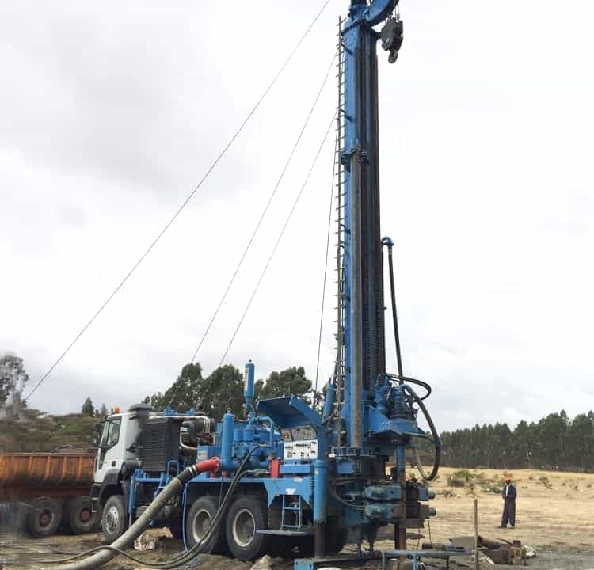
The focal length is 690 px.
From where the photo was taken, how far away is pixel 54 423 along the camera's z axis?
10.1 metres

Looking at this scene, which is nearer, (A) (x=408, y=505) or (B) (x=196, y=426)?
(A) (x=408, y=505)

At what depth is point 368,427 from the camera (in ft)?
41.3

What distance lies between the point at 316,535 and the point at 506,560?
14.5 ft

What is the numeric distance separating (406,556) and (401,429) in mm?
2161

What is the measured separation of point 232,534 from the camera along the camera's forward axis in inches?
531

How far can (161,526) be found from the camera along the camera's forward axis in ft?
52.5

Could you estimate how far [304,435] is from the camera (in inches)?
508

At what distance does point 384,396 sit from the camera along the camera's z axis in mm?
12914

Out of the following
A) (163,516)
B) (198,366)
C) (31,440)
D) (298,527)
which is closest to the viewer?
(31,440)

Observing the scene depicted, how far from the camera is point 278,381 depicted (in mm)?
48562

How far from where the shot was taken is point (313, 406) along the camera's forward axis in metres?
13.8

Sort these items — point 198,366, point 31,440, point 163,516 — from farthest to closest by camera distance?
point 198,366 → point 163,516 → point 31,440

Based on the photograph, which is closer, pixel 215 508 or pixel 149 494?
pixel 215 508

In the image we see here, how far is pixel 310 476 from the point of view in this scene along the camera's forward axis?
12.2 metres

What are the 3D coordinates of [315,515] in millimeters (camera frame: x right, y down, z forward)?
(321, 3979, 11844)

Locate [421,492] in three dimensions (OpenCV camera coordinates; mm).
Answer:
(2299, 3817, 12664)

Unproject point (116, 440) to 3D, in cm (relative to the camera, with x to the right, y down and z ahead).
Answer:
(-473, 409, 1805)

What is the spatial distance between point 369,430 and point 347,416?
52 centimetres

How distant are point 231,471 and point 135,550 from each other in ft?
11.0

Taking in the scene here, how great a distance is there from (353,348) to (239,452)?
11.7ft

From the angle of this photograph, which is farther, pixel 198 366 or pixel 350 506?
pixel 198 366

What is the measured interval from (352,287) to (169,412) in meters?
6.72
